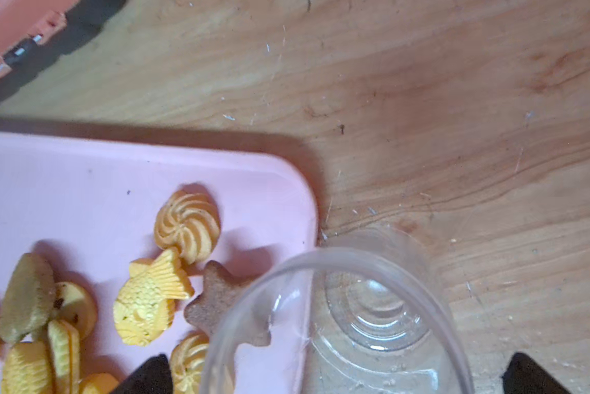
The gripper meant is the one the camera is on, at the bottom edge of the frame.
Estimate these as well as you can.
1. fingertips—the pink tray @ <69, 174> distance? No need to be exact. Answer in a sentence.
The pink tray @ <69, 174> is located 241 mm from the end effector's fingertips.
